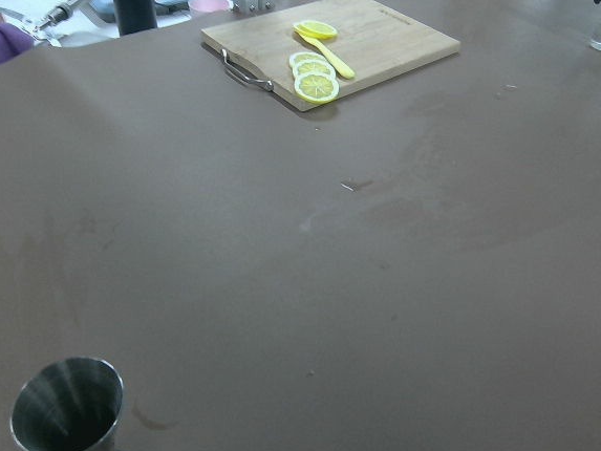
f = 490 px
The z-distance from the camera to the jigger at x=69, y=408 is 24cm.
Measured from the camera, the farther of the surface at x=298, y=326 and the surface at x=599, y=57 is the surface at x=599, y=57.
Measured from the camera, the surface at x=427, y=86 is 69cm away.
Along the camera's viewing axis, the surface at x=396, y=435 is 33cm out.
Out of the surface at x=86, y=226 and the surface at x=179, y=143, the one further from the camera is the surface at x=179, y=143.
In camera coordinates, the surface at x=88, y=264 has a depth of 42cm.
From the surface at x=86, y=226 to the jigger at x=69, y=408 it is 24cm.
